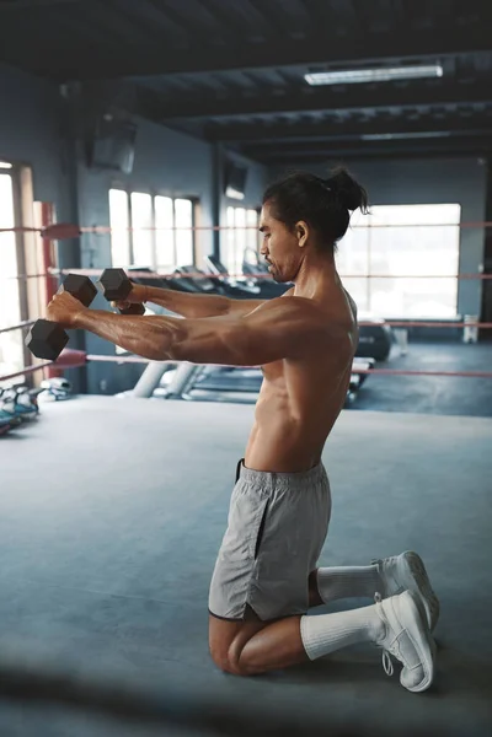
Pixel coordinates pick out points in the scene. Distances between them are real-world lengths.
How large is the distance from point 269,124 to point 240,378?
320 cm

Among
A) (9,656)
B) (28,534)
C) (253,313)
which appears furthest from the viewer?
(28,534)

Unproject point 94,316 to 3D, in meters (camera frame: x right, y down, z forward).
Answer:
(-0.28, -0.09, 1.34)

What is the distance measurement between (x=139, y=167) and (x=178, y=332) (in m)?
5.10

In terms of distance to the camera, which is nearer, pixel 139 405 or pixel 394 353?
pixel 139 405

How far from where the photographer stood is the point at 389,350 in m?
6.93

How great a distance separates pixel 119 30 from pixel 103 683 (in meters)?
3.81

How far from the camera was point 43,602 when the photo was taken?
182 cm

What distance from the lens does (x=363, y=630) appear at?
1.44m

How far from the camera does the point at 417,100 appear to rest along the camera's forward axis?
596cm

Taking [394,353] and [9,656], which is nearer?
[9,656]

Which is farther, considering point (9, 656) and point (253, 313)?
point (9, 656)

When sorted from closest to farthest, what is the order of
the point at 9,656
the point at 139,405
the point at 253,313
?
the point at 253,313, the point at 9,656, the point at 139,405

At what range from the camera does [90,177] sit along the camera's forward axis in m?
5.05

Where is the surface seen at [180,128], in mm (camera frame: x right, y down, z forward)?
(-620, -2266, 6996)

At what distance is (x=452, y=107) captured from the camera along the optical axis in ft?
24.0

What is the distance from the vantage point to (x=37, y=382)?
454 cm

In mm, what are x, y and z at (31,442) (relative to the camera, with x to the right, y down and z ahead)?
(-929, 322, 3213)

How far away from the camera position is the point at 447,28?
3928 mm

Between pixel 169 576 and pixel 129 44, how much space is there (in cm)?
343

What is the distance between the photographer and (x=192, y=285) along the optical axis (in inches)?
218

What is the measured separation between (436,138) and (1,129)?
5933mm

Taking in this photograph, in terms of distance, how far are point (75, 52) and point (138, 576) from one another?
137 inches
